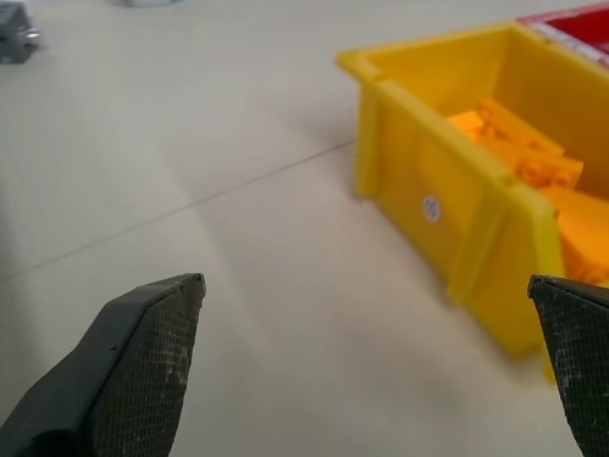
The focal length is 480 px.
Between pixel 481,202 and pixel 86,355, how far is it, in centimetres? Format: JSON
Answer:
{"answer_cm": 15.0}
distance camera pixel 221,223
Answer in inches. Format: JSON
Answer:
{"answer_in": 10.4}
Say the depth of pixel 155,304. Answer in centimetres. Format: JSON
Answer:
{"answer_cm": 8.0}
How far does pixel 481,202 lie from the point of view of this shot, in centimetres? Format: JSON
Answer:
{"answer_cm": 17.8}
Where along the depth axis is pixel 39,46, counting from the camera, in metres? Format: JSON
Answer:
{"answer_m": 0.432}
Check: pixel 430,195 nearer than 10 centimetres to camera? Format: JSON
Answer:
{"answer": false}
